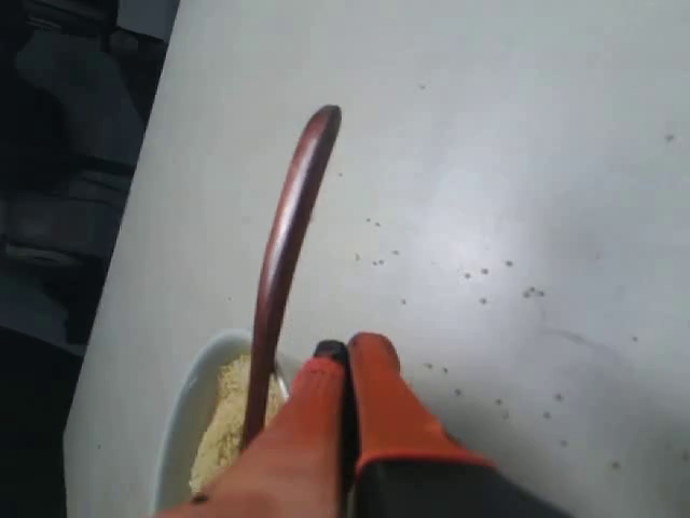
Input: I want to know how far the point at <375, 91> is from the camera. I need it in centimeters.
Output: The point at <375, 91> sits about 24.2 centimeters away.
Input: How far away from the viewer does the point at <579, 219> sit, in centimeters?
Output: Approximately 14.3 centimeters.
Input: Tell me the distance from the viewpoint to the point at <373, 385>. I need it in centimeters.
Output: Its depth is about 9.4 centimeters.
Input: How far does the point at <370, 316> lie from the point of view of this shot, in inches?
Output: 8.4 inches or so.
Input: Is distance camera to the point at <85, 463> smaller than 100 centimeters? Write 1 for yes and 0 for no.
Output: 1
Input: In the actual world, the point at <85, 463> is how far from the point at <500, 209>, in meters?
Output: My estimate is 0.634 meters.
